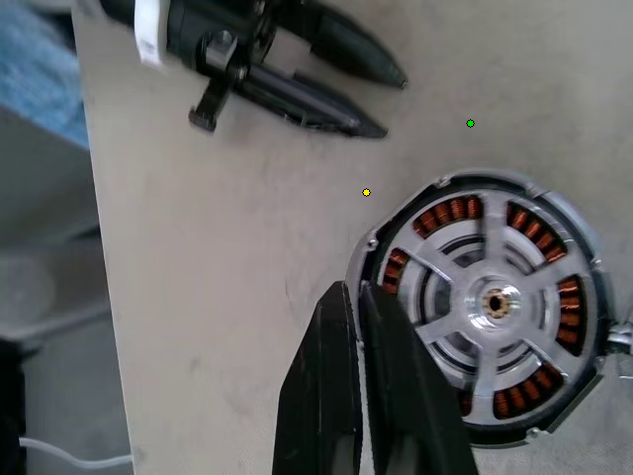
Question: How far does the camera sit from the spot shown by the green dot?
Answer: Depth: 7.2 inches.

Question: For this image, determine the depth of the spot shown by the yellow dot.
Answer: It's 7.0 inches away.

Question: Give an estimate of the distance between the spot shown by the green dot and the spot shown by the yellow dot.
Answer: About 2.4 inches, straight-line.

